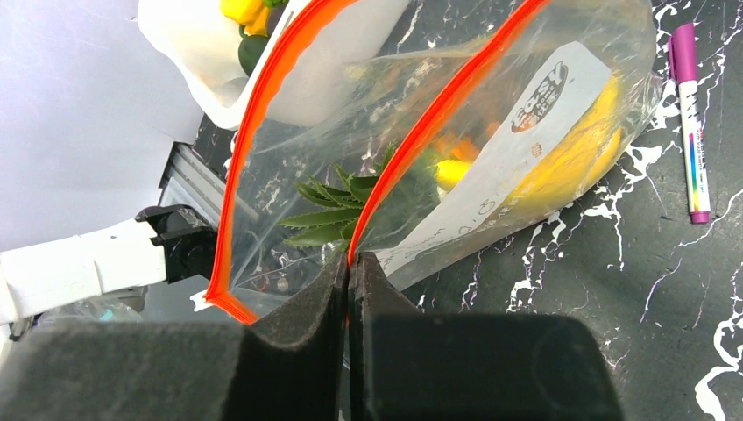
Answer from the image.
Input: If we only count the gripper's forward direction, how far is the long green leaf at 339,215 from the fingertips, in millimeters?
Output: 11 millimeters
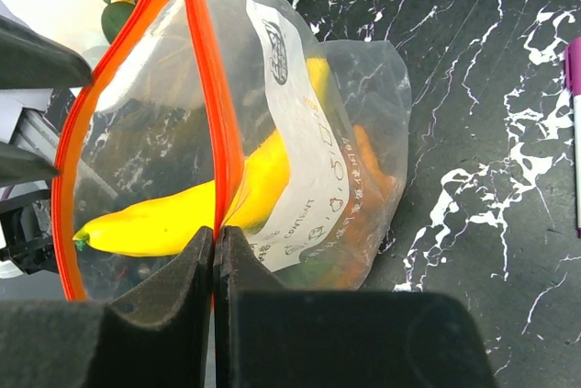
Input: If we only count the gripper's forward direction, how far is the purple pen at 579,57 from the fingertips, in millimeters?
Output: 159 millimeters
